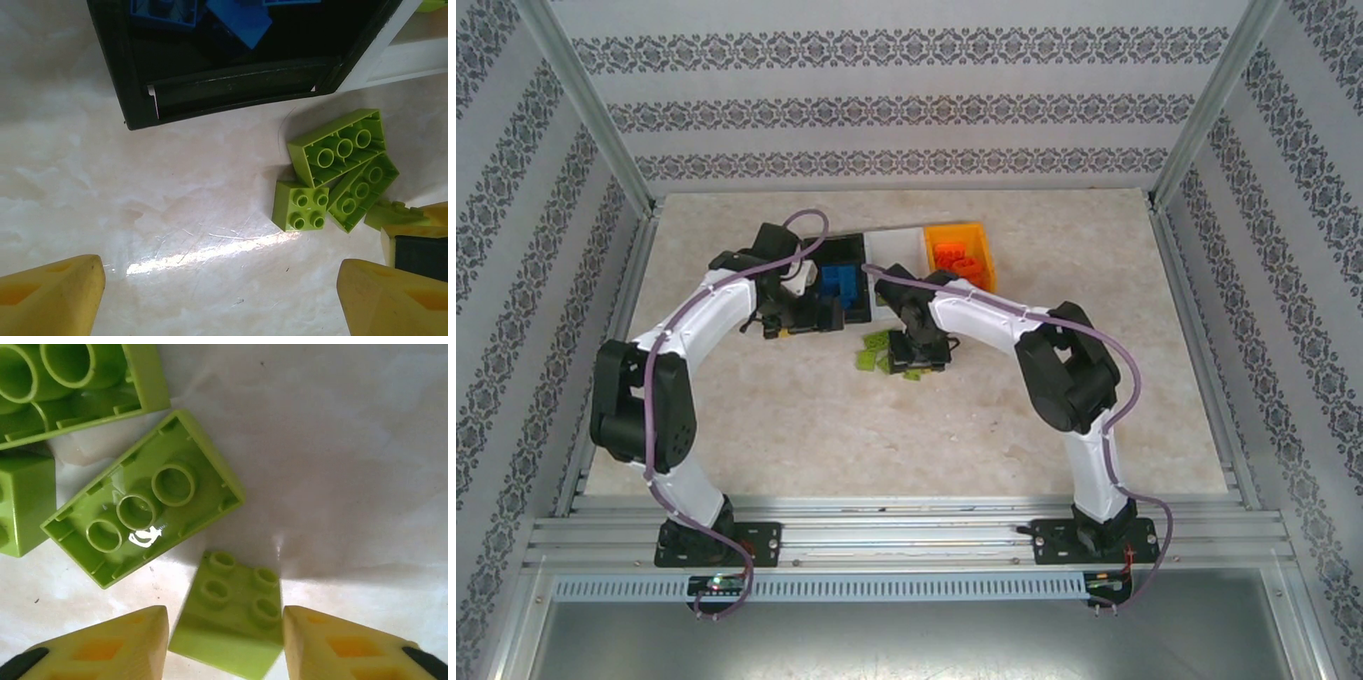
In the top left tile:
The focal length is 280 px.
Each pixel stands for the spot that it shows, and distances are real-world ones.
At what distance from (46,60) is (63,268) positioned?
117mm

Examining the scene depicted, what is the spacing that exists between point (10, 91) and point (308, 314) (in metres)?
0.268

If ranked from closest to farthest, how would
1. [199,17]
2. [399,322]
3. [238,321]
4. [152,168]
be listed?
[399,322] → [199,17] → [152,168] → [238,321]

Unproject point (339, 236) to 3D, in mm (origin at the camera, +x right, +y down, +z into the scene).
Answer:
(100, 55, 229)

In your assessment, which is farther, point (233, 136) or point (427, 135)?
point (427, 135)

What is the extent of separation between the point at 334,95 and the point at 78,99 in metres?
0.169

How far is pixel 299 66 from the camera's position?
138 mm

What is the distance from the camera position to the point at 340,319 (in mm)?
250

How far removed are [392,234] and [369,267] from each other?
124 mm

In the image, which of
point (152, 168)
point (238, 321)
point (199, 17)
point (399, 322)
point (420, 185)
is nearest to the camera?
point (399, 322)

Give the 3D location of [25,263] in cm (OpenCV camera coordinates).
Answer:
(-11.5, 5.5, 16.2)

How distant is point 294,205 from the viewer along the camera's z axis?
18.6 centimetres

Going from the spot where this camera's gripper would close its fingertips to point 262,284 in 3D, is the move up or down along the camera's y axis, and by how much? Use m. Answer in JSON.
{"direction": "down", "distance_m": 0.055}

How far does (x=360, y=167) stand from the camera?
205mm

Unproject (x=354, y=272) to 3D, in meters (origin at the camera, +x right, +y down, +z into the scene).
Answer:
(0.041, 0.031, 0.084)

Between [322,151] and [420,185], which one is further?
[420,185]

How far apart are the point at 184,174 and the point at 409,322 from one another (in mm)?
138

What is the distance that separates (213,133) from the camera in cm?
17.8

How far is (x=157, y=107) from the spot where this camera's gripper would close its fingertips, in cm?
7.8

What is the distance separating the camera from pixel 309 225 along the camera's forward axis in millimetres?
193

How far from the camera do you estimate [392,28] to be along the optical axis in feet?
0.413

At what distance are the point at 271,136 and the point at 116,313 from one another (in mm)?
161

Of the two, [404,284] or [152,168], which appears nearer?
[404,284]

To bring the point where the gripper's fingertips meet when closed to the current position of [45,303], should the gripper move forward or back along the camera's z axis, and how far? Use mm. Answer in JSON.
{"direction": "back", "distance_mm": 29}

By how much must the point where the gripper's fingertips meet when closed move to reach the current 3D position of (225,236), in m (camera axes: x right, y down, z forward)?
(0.003, 0.013, 0.104)

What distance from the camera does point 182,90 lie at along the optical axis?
0.127m

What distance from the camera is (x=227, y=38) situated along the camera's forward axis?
0.143 metres
